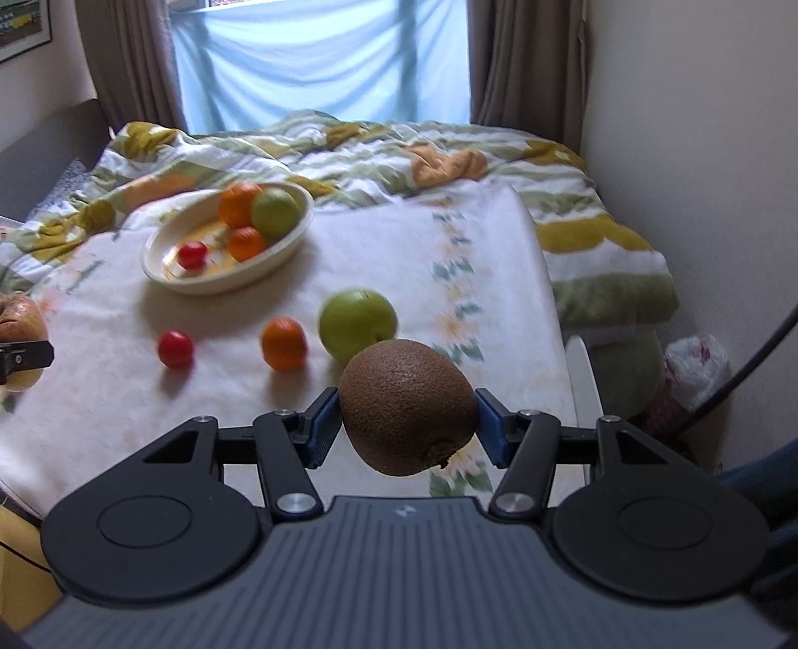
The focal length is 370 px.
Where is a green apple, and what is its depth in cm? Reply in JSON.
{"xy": [358, 318], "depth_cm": 22.9}
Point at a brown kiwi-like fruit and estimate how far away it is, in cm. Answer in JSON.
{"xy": [408, 406], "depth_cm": 10.9}
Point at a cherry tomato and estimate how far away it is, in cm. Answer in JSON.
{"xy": [175, 348], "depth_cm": 24.3}
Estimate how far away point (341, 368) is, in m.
0.254
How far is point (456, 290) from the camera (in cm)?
30.8
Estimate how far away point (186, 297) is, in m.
0.314
